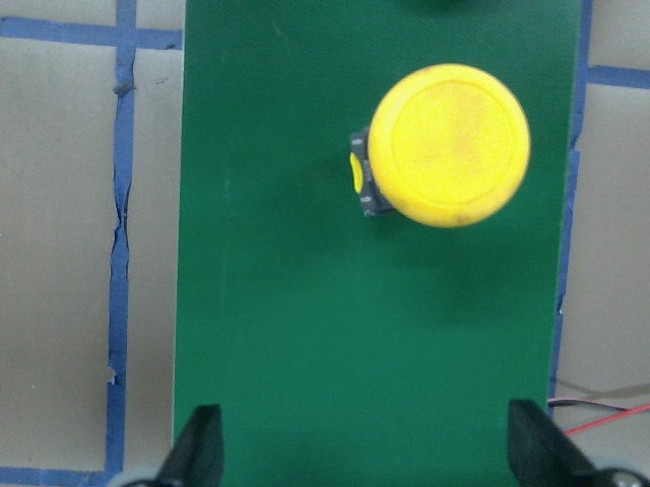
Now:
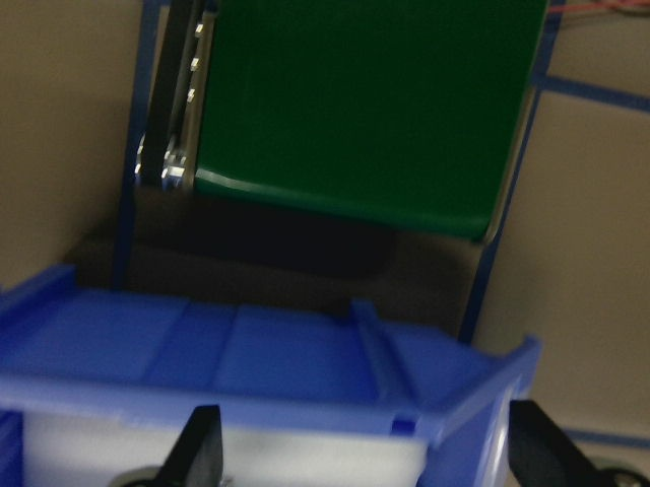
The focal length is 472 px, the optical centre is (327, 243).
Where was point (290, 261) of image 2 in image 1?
out of view
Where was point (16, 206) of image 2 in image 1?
out of view
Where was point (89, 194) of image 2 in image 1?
out of view
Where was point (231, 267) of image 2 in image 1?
out of view
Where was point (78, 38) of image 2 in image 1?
out of view
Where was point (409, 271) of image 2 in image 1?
out of view
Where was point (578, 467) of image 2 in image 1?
on the gripper
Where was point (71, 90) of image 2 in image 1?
out of view
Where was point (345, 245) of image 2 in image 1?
out of view
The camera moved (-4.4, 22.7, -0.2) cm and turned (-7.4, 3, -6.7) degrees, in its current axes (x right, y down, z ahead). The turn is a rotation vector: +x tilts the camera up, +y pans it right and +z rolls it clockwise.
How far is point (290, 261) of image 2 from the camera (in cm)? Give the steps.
Match in image 1: out of view, so can't triangulate
Depth by eye ≈ 30.8 cm
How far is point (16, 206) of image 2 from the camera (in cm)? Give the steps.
Match in image 1: out of view, so can't triangulate
Depth by eye ≈ 28.7 cm
